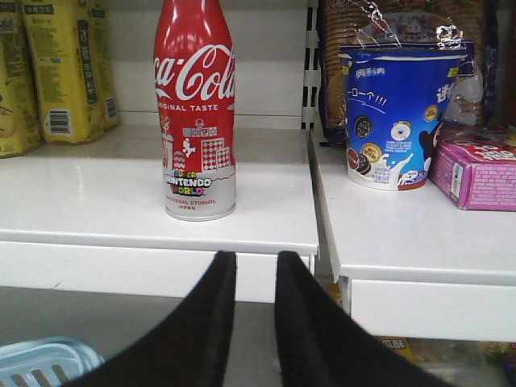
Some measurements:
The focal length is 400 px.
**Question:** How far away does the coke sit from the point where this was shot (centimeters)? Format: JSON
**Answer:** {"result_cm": 23.5}

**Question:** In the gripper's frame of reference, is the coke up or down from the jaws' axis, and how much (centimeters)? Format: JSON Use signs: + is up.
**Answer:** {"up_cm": 5.4}

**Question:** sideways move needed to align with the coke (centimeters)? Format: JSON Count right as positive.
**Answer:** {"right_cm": -3.6}

